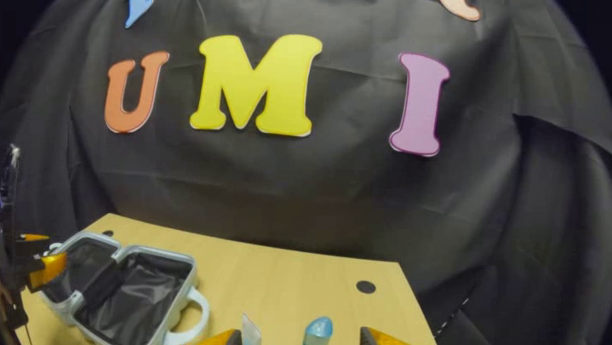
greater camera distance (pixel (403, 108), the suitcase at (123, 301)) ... pixel (403, 108)
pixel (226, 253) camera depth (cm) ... 74
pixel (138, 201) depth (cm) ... 84
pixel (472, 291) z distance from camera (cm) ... 86
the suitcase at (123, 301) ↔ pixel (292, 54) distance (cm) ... 82
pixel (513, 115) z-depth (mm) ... 699
